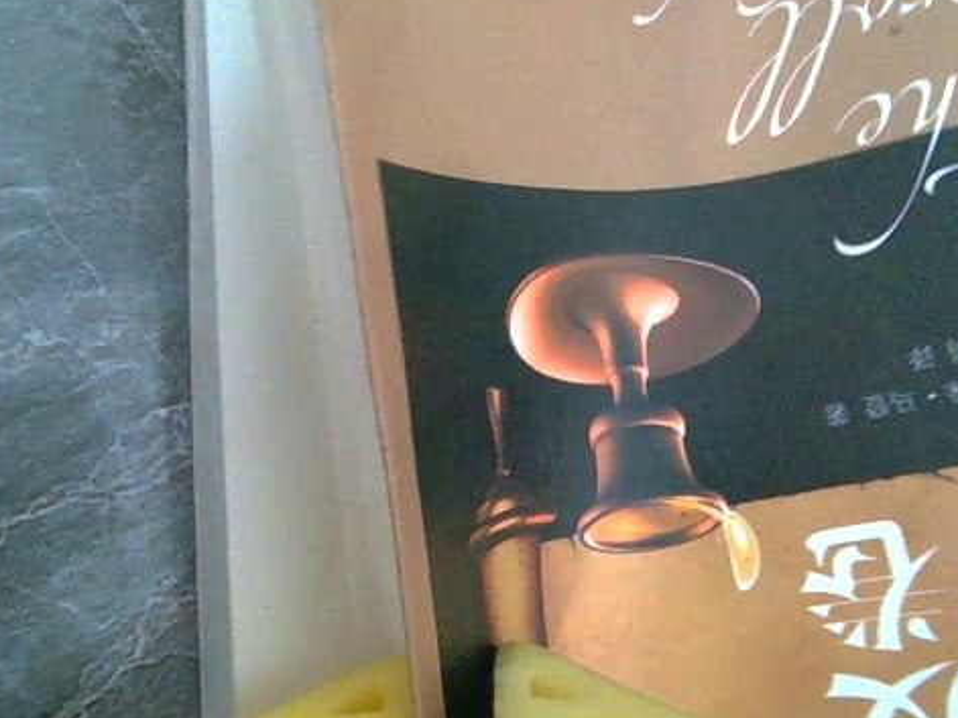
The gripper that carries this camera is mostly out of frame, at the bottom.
The book @ (735, 200) is the target. How far do I shift sideways and vertically to align, in m? 0.040 m right, 0.046 m up
